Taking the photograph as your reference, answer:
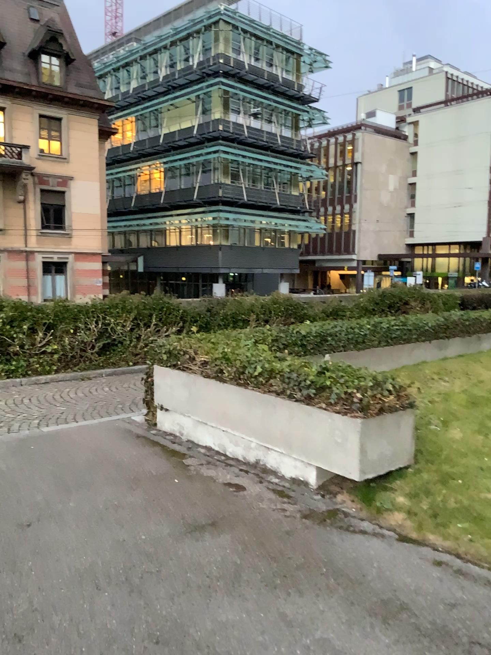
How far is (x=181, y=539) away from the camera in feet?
10.4

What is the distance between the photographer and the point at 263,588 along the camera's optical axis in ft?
8.69

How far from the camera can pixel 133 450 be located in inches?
191

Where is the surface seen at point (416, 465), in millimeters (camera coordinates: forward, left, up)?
(3996, -1268, -1069)

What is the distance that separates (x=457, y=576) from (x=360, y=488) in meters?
1.10

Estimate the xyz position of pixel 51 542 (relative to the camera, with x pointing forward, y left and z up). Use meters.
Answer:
(3.14, 1.12, -1.28)

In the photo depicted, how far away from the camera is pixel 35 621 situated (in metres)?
2.42

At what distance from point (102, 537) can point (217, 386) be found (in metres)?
1.86

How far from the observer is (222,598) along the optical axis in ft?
8.43

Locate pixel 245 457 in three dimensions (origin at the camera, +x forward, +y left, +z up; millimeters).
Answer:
(4605, -9, -1167)

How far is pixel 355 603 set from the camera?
249cm

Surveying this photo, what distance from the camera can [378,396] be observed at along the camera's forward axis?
3812 millimetres

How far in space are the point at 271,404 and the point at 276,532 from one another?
119cm

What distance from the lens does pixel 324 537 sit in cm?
316

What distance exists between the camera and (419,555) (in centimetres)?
292
